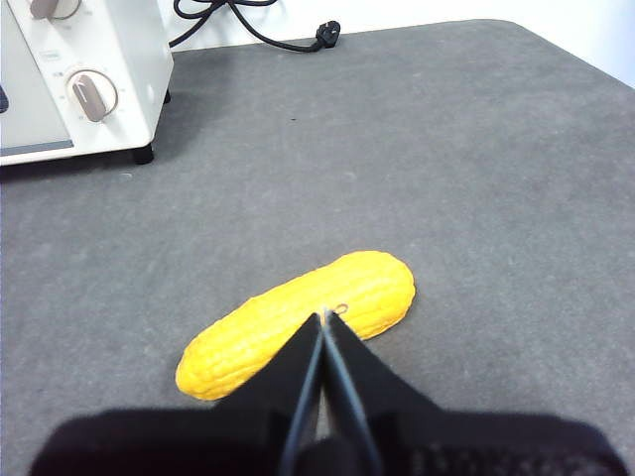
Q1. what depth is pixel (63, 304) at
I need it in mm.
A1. 290 millimetres.

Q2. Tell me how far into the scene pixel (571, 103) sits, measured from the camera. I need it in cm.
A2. 48.0 centimetres.

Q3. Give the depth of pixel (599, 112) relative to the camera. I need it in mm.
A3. 460 millimetres.

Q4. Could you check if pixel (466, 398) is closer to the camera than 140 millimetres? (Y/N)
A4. N.

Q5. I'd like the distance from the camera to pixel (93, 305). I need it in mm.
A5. 288 millimetres.

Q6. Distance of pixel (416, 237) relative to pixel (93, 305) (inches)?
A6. 8.8 inches.

